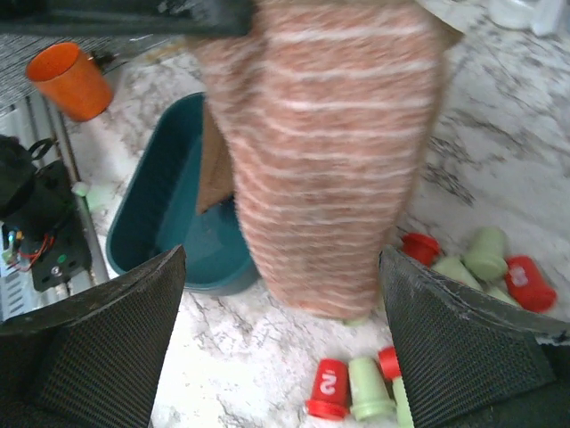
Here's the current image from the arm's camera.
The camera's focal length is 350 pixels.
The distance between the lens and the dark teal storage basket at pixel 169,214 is 430 mm.
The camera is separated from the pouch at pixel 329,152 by 151 mm.
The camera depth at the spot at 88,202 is 470 mm.
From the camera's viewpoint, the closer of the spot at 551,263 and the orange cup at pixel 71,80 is the spot at 551,263.
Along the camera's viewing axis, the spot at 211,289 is 321 mm out.
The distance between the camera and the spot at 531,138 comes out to 386 mm.
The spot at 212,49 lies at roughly 132 mm from the camera.
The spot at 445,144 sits 404 mm from the camera.
